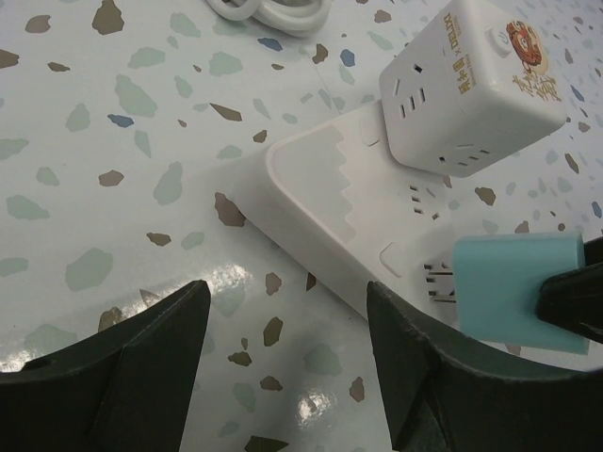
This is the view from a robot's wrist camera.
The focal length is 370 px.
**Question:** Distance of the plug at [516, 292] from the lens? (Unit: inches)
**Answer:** 5.2 in

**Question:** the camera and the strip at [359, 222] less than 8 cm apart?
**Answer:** No

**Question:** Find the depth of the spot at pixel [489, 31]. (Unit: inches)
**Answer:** 5.6 in

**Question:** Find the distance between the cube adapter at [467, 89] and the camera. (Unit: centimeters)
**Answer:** 14.0 cm

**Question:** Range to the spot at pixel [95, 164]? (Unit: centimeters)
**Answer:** 16.6 cm

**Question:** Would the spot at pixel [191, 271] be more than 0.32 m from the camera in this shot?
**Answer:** No

